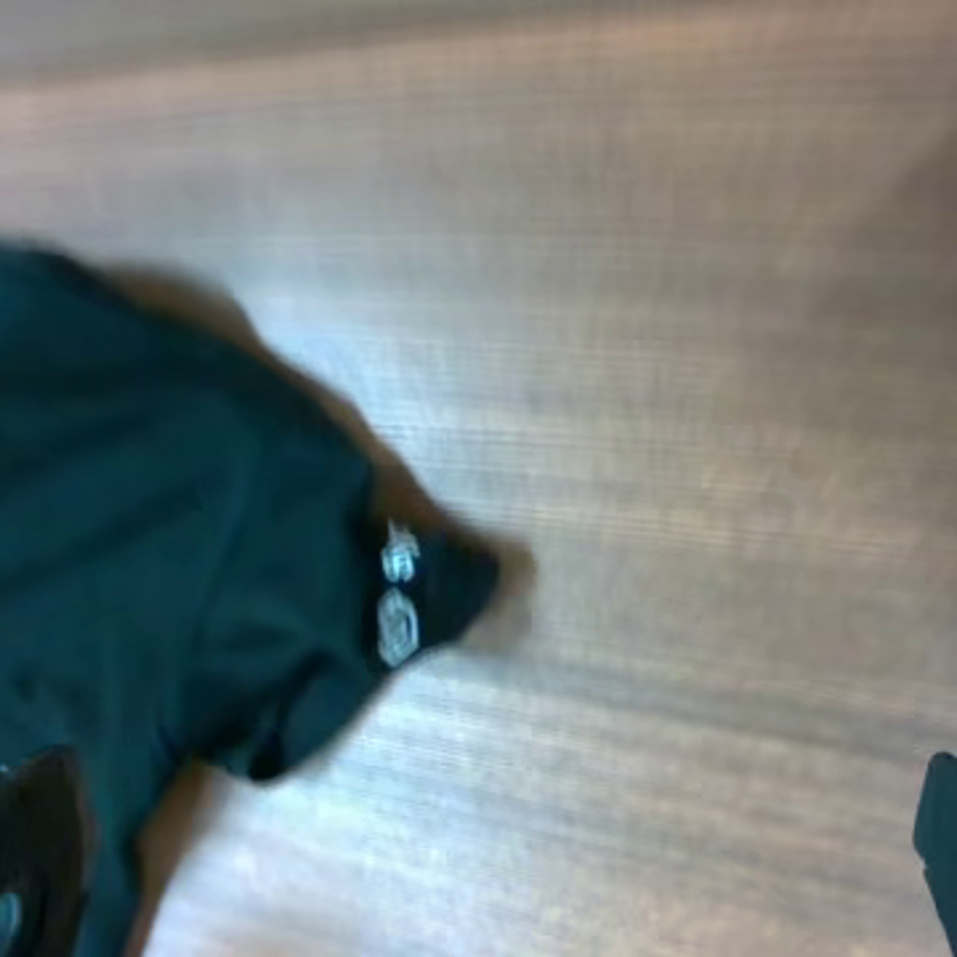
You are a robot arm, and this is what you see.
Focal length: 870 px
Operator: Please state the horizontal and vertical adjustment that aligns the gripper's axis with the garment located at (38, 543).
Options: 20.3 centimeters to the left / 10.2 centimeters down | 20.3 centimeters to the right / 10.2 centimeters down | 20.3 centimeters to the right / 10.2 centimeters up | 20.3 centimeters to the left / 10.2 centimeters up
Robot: 20.3 centimeters to the left / 10.2 centimeters down
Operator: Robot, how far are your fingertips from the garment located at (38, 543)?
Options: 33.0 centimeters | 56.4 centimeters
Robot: 33.0 centimeters
